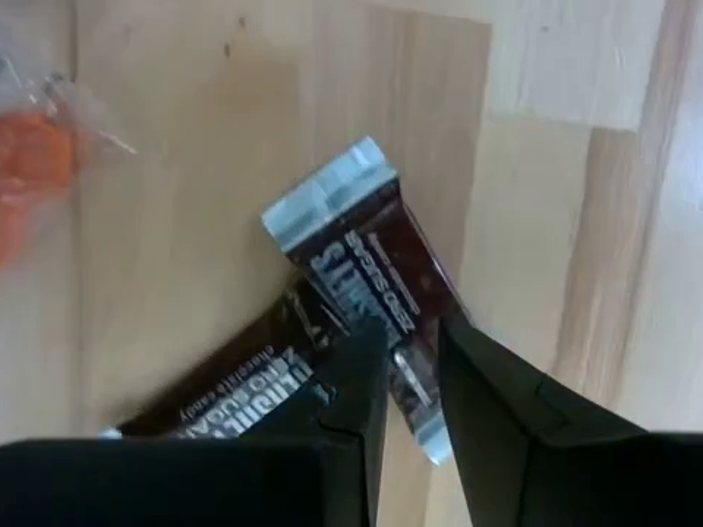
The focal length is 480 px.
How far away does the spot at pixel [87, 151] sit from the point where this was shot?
10.1 cm.
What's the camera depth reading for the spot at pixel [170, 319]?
11.4 cm.
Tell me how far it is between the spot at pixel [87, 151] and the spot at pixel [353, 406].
7.9 cm.
